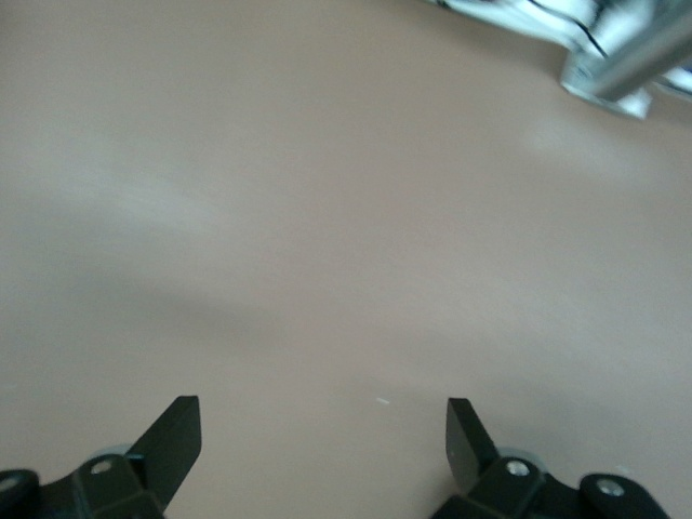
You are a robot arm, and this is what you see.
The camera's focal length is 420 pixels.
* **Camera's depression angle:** 87°
